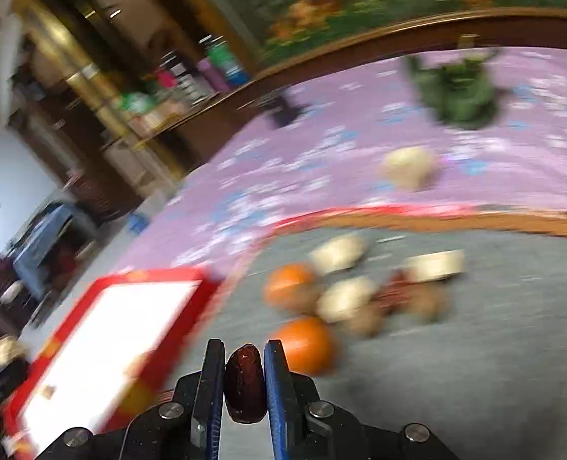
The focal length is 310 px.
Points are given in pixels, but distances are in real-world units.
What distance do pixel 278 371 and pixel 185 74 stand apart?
2.025 meters

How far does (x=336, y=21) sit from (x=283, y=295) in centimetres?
134.3

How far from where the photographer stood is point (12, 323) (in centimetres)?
263.6

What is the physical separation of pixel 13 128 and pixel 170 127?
3857 mm

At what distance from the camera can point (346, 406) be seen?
0.493ft

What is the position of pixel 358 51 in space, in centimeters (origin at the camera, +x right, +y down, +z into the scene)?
(33.1, -74.7, 112.1)

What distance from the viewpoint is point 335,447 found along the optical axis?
5.8cm

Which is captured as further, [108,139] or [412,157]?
[108,139]

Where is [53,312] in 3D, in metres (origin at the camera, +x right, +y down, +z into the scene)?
(-2.526, 0.849, 2.669)

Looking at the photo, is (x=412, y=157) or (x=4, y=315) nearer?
(x=412, y=157)

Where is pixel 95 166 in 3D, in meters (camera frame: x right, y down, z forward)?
(-2.253, -0.863, 3.281)

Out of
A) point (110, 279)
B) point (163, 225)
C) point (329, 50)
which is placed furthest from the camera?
point (329, 50)

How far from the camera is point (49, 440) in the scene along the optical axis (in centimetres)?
21.0

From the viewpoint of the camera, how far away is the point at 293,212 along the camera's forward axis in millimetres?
328

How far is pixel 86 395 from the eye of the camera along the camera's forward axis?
24.6 centimetres

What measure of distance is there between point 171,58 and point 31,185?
373.1 cm

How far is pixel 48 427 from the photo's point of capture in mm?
227

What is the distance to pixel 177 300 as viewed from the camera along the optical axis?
0.999 feet

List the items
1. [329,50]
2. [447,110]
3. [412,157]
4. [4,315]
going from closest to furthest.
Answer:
[412,157], [447,110], [329,50], [4,315]

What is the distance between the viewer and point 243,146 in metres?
0.582

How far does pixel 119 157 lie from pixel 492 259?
416.3 centimetres

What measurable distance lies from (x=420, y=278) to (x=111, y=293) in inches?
15.96

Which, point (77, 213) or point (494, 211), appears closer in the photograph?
point (494, 211)
